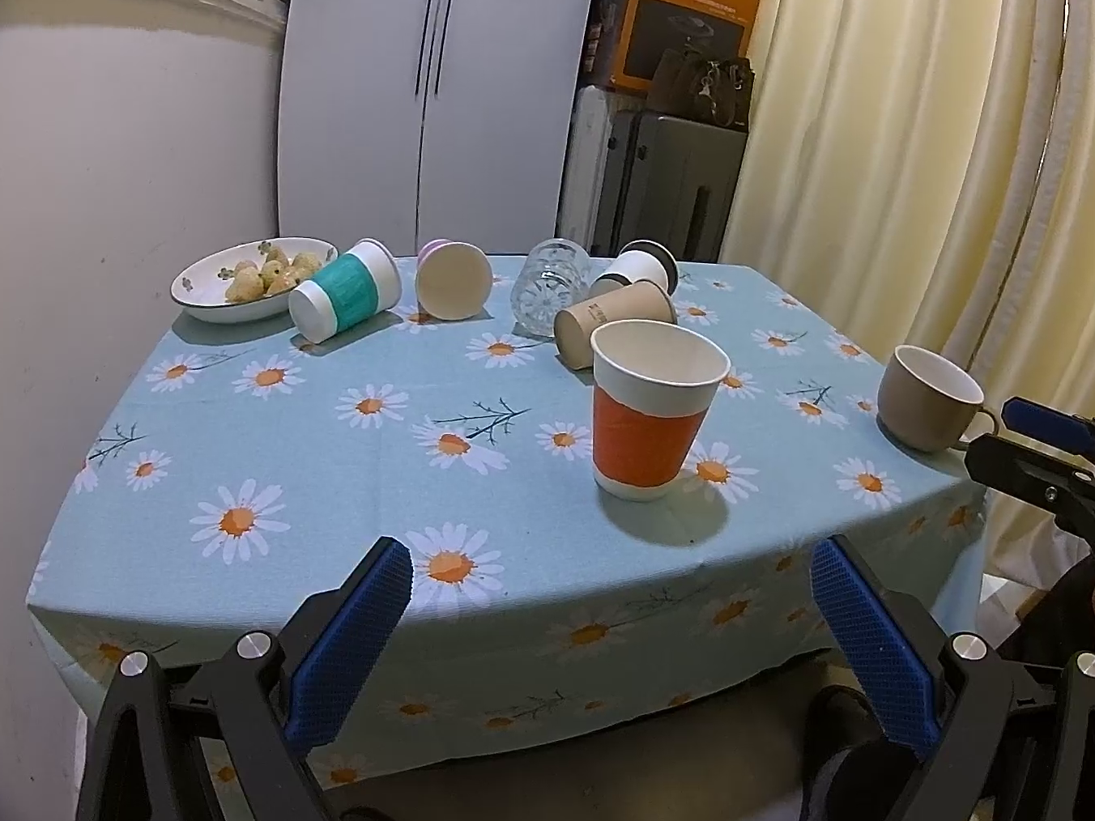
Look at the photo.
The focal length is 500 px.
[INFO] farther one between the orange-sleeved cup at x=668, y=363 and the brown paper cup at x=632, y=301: the brown paper cup
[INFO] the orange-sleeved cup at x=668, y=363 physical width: 62 millimeters
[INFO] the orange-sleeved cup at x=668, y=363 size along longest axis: 105 millimeters
